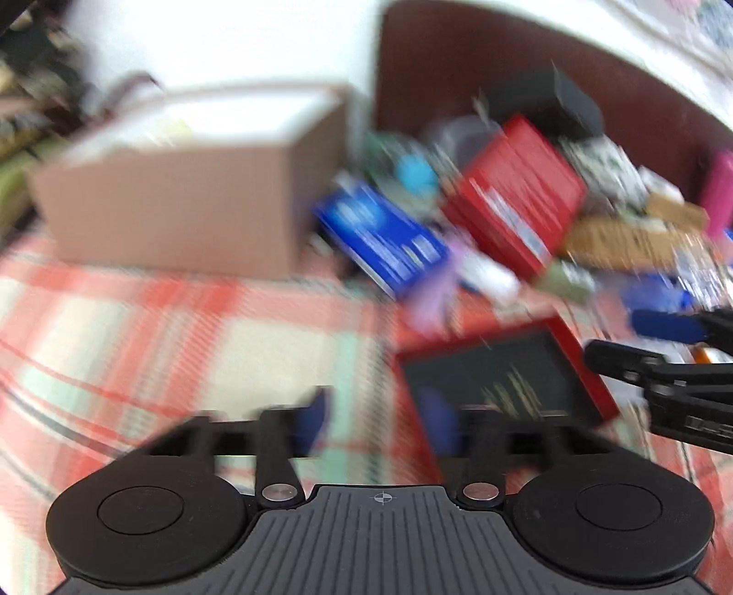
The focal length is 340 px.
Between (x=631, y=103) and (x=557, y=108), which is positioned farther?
(x=631, y=103)

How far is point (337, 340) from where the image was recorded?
234 millimetres

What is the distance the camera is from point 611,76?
28.9 centimetres

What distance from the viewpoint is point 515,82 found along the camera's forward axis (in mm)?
277

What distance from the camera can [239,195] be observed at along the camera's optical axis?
0.206m

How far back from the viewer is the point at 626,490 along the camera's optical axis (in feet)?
0.157

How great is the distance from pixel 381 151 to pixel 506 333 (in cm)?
21.5

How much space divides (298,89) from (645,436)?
52.2cm

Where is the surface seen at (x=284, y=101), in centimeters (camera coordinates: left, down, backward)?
(12.8, -27.7, -38.0)

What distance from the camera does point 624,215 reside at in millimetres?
309

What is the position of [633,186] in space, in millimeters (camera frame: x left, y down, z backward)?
(-291, -142, -295)

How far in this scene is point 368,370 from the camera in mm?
220

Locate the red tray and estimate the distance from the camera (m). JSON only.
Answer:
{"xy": [504, 380], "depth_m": 0.216}

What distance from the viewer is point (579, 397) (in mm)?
209

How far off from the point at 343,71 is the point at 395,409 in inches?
15.66

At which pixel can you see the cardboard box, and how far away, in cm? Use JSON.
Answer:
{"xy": [183, 216], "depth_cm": 21.9}

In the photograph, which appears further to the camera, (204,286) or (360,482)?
(204,286)

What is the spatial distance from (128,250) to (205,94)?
0.908 feet

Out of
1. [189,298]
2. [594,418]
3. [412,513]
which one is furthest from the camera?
[189,298]
